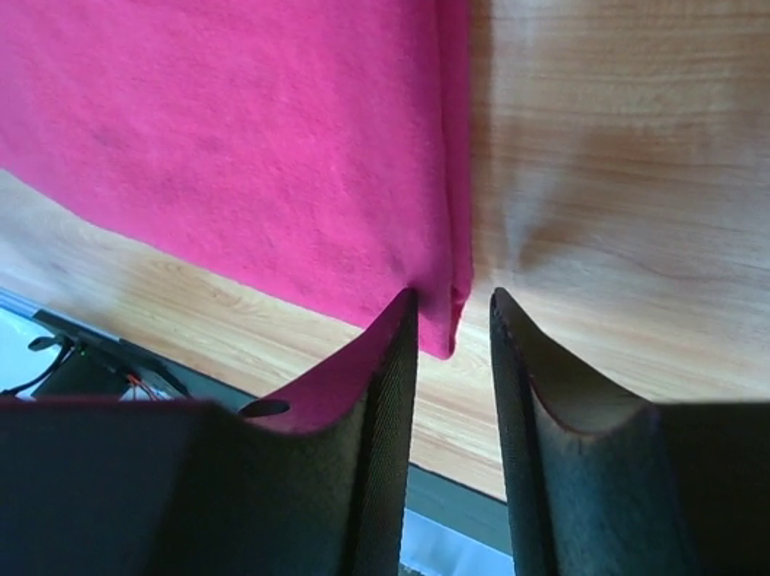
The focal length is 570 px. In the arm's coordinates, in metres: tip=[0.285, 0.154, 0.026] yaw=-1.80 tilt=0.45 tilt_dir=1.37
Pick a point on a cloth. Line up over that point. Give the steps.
Cloth: pixel (234, 57)
Where the gripper would land: (461, 288)
Offset right in the picture ≈ -0.057 m
Offset up in the picture ≈ 0.055 m
Picture right, in the arm's axes = (cos(yaw), sin(yaw)) = (cos(-1.80), sin(-1.80)) = (-0.227, -0.974)
Picture up, in the arm's axes = (-sin(yaw), cos(yaw)) = (0.974, -0.227)
Move = offset right · picture right + offset up · picture up = -0.057 · (-0.227, -0.974) + 0.055 · (0.974, -0.227) = (0.067, 0.043) m
New position = tip + move = (0.285, 0.154) + (0.067, 0.043) = (0.352, 0.197) m
Distance to move = √(0.067² + 0.043²) = 0.080 m
Lined up to begin with (within 0.02 m)? 0.080 ≥ 0.02, so no
